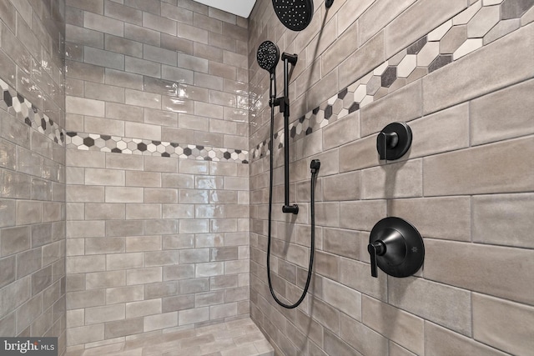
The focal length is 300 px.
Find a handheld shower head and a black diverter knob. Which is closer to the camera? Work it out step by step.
Handheld shower head: pixel (269, 63), depth ≈ 125.5 cm
Black diverter knob: pixel (395, 248), depth ≈ 75.3 cm
Depths: 75.3 < 125.5
Answer: black diverter knob
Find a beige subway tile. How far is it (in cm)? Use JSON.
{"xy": [478, 72], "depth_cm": 63.5}
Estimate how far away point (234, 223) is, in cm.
167.1
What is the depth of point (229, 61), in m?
1.714
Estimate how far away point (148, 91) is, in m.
1.522
